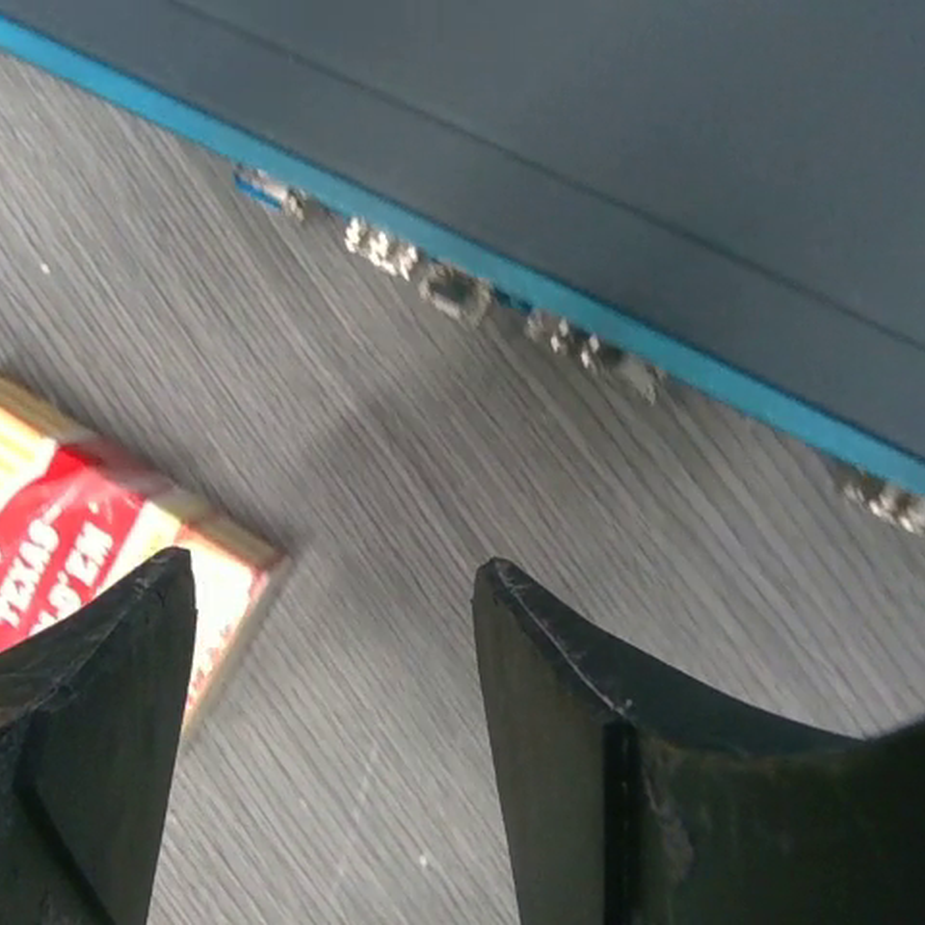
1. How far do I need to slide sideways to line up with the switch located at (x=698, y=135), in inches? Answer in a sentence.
To line the gripper up with the switch located at (x=698, y=135), it needs to move 2.4 in to the right.
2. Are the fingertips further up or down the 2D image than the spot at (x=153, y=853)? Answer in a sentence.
In the 2D image, the fingertips appear further up.
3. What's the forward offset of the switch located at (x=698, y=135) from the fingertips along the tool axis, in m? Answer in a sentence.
Moving straight along its axis, the tool tip reaches the level of the switch located at (x=698, y=135) after 0.047 m.
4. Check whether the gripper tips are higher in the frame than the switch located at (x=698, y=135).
No.
